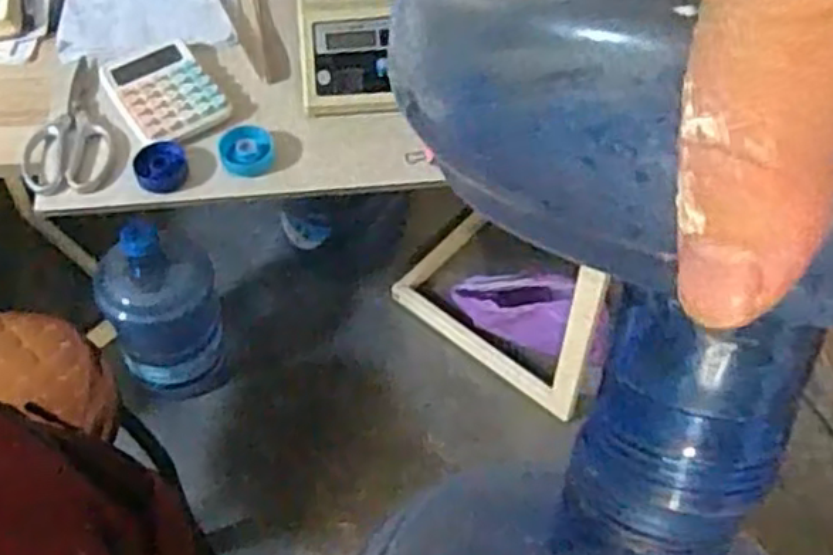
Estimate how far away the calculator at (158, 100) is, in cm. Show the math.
Edges: (120, 117), (218, 83)
Real span ≈ 11.7 cm
Span in pixels = sqrt((218 - 120)^2 + (117 - 83)^2) = 104 px
Focal length ≈ 880 px
Distance = focal length * real span / span in pixels = 880 * 11.7 / 104 = 99.0 cm
